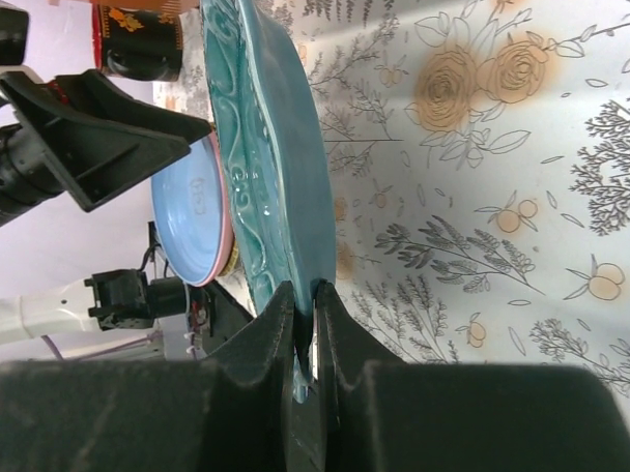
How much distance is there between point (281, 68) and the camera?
0.451ft

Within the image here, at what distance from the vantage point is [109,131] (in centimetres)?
27.8

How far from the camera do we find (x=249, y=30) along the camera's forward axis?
12.8 cm

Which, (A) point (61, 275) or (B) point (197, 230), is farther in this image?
(A) point (61, 275)

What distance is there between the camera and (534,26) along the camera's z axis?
17.3cm

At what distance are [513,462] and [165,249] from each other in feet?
1.78

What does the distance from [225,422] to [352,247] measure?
25.9cm

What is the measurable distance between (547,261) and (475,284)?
0.131 feet

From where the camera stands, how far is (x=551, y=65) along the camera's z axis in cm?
16.8

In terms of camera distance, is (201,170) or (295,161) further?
(201,170)

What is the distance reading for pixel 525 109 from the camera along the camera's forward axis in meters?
0.18

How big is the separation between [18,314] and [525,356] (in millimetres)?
587

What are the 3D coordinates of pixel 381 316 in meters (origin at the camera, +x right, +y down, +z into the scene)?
(0.045, 0.054, 0.274)

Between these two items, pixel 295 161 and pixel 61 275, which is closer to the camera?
pixel 295 161

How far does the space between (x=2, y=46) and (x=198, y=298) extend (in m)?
0.41

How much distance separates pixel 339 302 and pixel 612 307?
0.12 m

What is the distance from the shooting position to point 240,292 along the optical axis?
0.48 metres

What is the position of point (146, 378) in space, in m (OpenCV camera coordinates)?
(-0.014, 0.012, 0.033)

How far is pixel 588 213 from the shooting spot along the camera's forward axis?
0.530 ft

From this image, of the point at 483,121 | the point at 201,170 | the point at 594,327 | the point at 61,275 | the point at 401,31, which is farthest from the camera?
the point at 61,275

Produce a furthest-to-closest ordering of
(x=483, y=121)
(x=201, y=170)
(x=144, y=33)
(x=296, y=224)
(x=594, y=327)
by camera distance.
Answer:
(x=144, y=33) > (x=201, y=170) > (x=483, y=121) > (x=594, y=327) > (x=296, y=224)

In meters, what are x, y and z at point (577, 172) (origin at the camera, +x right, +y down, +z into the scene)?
(0.106, -0.026, 0.164)

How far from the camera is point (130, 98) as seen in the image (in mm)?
367
